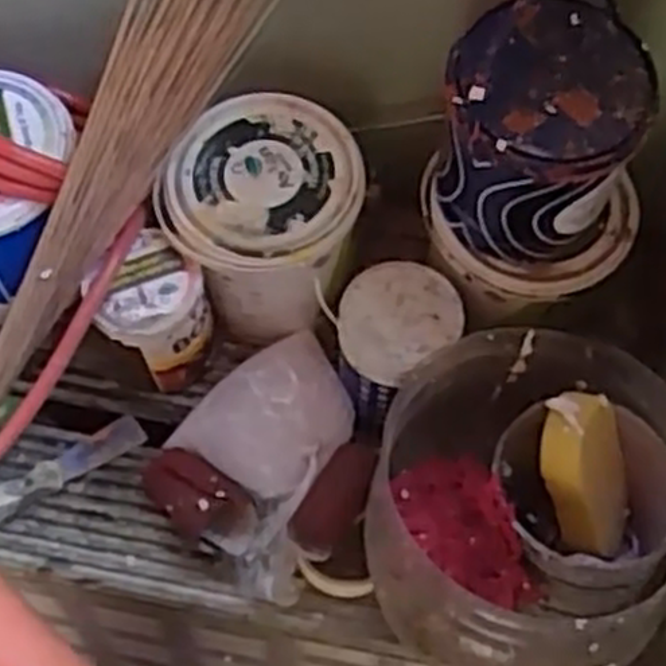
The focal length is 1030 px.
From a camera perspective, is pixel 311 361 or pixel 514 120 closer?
pixel 514 120

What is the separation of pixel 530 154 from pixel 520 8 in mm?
119

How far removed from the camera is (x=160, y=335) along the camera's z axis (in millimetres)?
905

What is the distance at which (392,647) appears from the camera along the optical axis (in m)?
0.929

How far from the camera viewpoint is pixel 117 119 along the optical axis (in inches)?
33.30

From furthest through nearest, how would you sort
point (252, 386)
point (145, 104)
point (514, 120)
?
1. point (252, 386)
2. point (145, 104)
3. point (514, 120)

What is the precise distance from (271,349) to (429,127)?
26.3cm

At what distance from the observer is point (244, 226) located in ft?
2.924

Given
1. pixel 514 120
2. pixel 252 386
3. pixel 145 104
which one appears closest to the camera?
pixel 514 120

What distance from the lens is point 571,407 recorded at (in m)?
0.789

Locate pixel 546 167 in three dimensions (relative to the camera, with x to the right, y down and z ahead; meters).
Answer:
(0.151, -0.117, 0.724)

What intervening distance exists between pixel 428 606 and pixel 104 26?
582mm

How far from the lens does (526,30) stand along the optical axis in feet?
2.502

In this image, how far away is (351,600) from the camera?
925mm

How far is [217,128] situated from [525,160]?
0.326 metres

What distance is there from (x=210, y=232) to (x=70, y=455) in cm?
26.5

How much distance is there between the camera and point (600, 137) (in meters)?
0.720

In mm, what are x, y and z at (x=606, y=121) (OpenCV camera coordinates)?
(193, -149, 720)

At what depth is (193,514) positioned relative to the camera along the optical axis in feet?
2.965

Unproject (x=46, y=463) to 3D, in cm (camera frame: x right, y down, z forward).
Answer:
(-26.7, 12.0, 97.5)

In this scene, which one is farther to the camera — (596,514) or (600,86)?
(596,514)

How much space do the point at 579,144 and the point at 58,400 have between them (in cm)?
57.4

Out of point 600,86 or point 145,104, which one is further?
point 145,104
